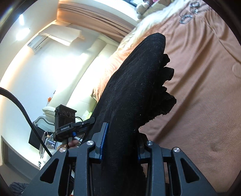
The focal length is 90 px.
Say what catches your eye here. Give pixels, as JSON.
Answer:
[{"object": "pants", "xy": [129, 93]}]

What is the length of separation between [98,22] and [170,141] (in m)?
1.876

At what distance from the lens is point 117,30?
1.235 metres

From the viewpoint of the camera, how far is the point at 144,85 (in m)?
0.093

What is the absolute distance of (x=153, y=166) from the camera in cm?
5.4

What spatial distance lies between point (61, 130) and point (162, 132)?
0.914 feet

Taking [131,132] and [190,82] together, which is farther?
[190,82]

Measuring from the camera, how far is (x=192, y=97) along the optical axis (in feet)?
0.650

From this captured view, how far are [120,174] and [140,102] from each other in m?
0.076

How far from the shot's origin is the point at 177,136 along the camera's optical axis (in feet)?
0.596

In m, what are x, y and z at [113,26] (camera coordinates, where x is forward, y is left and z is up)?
(1.205, 0.092, 1.284)

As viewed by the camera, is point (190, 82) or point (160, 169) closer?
point (160, 169)

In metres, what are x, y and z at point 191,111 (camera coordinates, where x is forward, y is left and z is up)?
(0.182, -0.174, -0.021)

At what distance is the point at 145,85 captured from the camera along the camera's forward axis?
9.3cm

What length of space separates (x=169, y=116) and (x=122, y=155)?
21.5 centimetres

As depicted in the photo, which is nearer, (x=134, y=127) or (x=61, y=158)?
(x=61, y=158)

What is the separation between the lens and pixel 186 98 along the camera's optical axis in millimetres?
217

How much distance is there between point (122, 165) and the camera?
3.10 inches
